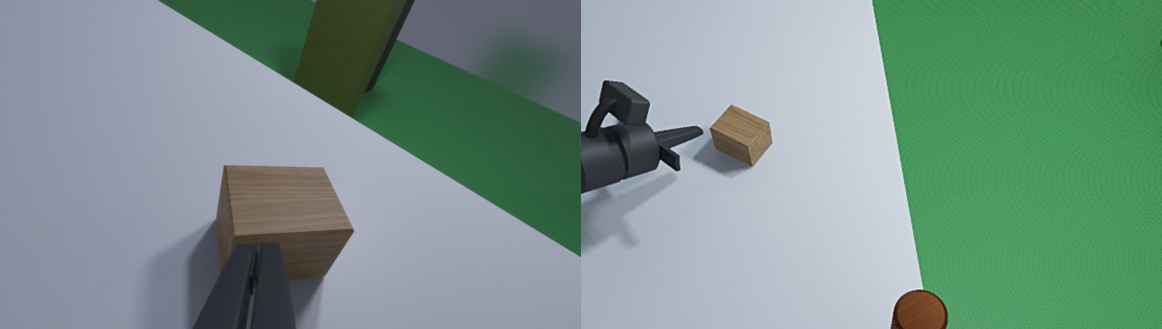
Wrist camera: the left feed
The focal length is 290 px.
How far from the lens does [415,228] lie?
0.232m

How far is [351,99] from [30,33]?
4.421 feet

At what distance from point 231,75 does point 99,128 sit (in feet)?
0.567

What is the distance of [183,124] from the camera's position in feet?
0.841

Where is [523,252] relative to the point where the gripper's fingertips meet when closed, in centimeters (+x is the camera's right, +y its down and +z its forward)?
(20.9, 4.4, 14.2)

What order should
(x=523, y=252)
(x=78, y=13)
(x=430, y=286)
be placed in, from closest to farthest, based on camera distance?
(x=430, y=286)
(x=523, y=252)
(x=78, y=13)

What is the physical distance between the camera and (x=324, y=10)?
140.4cm

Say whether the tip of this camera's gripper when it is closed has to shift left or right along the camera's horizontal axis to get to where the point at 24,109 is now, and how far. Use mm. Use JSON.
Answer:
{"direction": "left", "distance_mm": 193}

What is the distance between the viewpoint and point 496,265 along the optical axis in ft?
0.732

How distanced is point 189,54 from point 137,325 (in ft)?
1.081

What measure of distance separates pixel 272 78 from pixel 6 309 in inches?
12.84

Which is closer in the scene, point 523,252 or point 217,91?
point 523,252

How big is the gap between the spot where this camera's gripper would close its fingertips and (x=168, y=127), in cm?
18.4

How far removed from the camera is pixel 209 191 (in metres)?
0.205

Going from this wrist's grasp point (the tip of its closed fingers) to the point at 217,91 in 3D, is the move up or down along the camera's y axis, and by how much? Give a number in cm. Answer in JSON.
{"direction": "up", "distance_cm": 11.1}

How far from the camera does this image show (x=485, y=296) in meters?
0.198

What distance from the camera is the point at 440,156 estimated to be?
182.7 cm

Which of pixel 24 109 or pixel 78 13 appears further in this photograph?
pixel 78 13

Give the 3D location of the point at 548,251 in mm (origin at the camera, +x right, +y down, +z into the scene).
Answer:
(229, 77, 253)

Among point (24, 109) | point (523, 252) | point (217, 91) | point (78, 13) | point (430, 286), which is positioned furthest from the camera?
point (78, 13)

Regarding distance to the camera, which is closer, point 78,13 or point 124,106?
point 124,106

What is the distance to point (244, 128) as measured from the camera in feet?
0.902

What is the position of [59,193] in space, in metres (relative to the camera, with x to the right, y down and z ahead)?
(-0.140, 0.018, 0.173)

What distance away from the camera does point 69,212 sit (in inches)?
6.55

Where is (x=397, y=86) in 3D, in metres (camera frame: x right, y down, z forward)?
(0.987, -0.716, 2.634)

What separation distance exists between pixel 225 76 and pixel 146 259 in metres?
0.252

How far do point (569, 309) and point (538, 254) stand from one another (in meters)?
0.047
